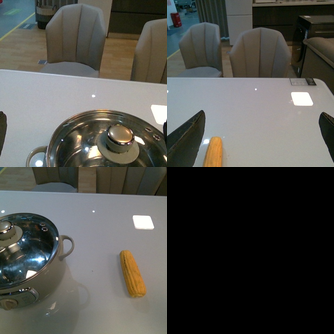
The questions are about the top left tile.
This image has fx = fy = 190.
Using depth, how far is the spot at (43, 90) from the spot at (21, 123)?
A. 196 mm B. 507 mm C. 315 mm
A
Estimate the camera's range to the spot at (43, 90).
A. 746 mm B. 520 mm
A
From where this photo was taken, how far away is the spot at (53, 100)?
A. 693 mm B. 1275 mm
A
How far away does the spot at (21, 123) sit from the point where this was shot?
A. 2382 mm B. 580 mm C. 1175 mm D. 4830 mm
B
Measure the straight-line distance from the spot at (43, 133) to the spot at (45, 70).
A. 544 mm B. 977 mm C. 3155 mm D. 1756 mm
B
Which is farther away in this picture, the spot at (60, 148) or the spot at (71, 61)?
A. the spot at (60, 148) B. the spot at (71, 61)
B
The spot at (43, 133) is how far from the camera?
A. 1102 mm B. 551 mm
B
